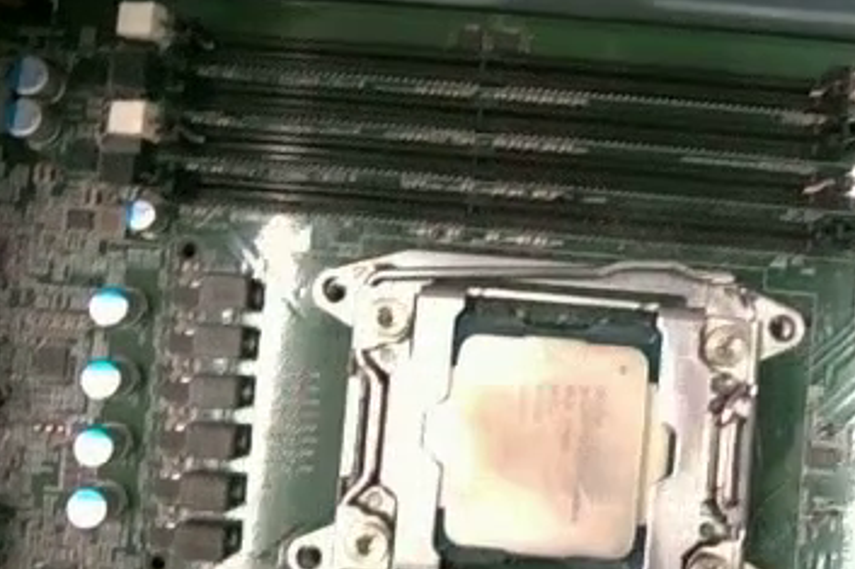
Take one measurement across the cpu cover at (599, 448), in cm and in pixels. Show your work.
Actual size ~ 8.3 cm
Opposite edges: (345, 423), (753, 464)
Size in pixels = sqrt((753 - 345)**2 + (464 - 423)**2) = 410 px
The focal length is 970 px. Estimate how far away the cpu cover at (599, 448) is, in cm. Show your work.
Depth = focal length * actual size / size in pixels = 970 * 8.3 / 410 = 19.6 cm
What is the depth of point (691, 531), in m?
0.193
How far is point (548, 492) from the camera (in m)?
0.193
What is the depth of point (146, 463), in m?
0.201
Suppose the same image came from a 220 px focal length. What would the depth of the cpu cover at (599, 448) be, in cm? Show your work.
Depth = focal length * actual size / size in pixels = 220 * 8.3 / 410 = 4.5 cm
